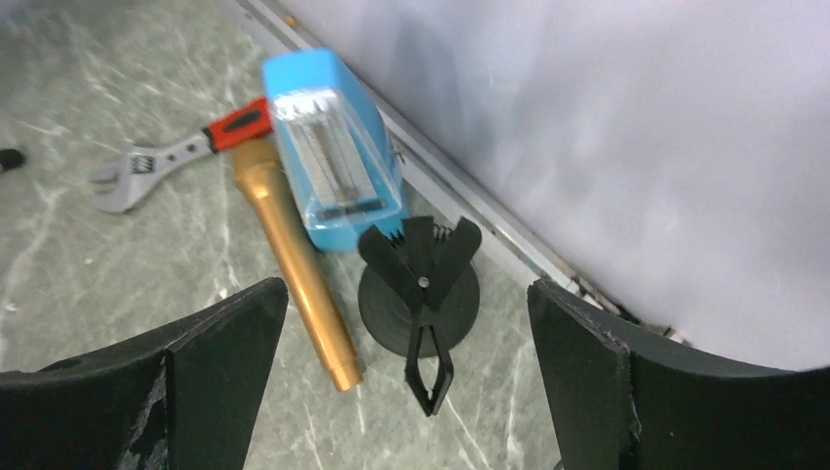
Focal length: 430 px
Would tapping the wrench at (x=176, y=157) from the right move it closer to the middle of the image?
No
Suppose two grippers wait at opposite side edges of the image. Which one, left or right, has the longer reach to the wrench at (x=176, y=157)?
Right
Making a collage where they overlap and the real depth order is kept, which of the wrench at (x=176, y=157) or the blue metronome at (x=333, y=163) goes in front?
The blue metronome
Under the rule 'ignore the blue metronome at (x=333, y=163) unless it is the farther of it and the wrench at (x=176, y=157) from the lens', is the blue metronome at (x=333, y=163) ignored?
Yes
